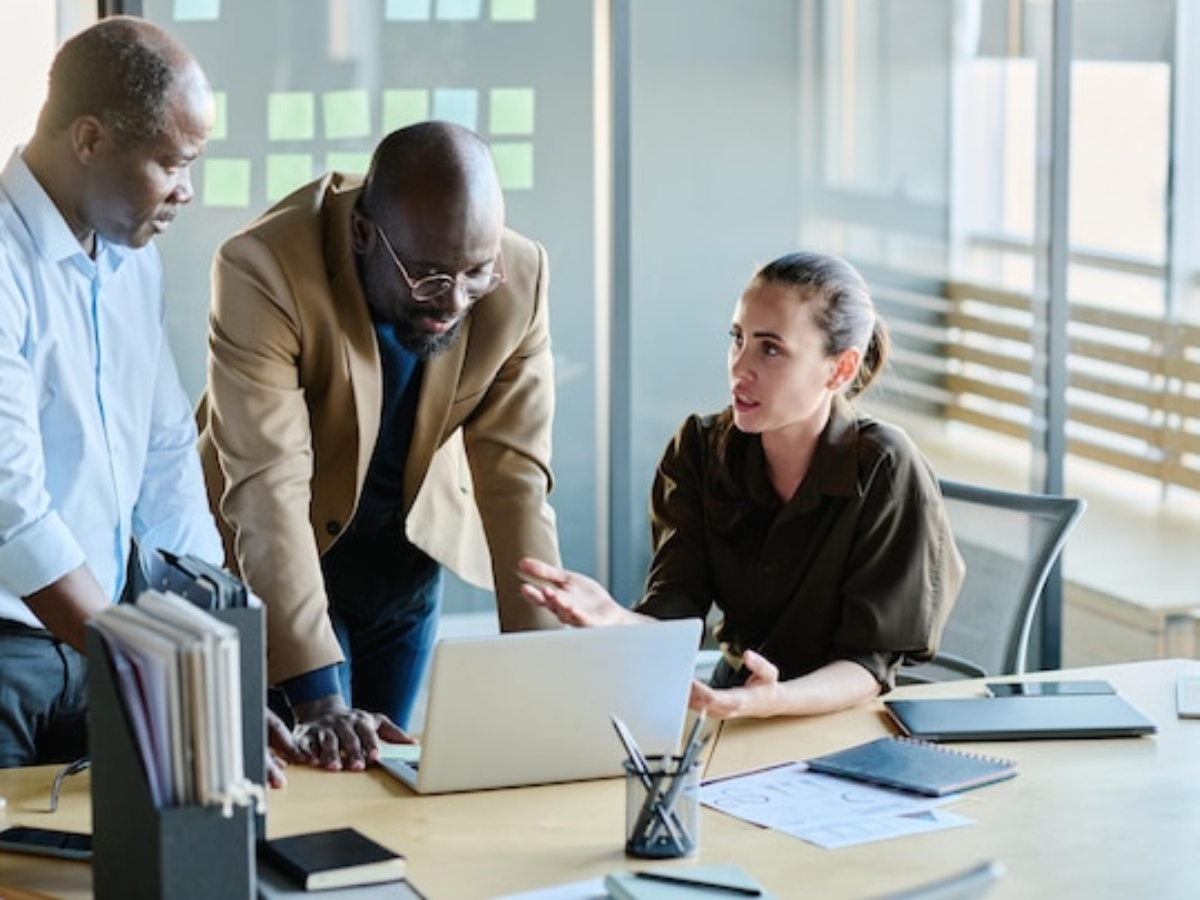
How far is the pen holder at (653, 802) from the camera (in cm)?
236.1
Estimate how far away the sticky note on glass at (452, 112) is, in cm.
496.1
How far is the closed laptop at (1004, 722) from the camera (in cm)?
288.5
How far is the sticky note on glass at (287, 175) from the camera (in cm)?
487.9
